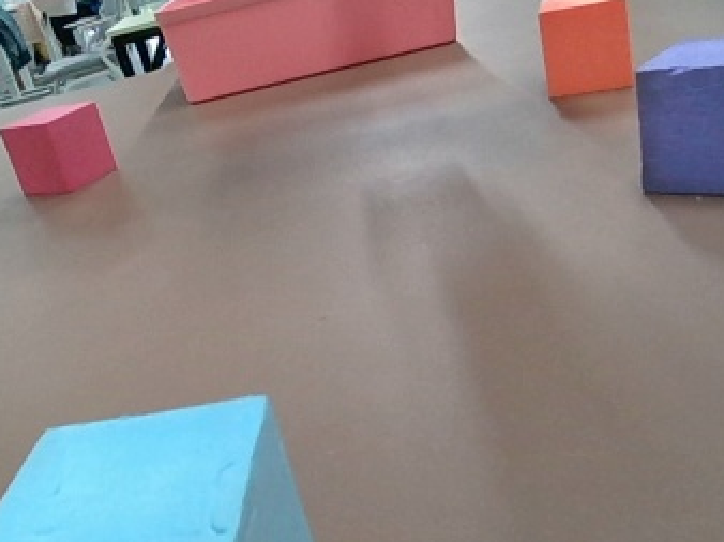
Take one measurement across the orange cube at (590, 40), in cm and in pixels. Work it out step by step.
Physical span: about 6.0 cm
Edge pixels: (542, 47), (629, 35)
Span in pixels = sqrt((629 - 542)^2 + (47 - 35)^2) = 88 px
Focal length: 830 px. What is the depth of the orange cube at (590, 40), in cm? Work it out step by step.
Depth = focal length * physical span / span in pixels = 830 * 6.0 / 88 = 56.6 cm
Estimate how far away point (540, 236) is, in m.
0.40
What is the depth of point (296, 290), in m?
0.41
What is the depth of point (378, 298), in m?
0.38
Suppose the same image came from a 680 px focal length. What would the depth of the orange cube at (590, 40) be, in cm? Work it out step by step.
Depth = focal length * physical span / span in pixels = 680 * 6.0 / 88 = 46.4 cm
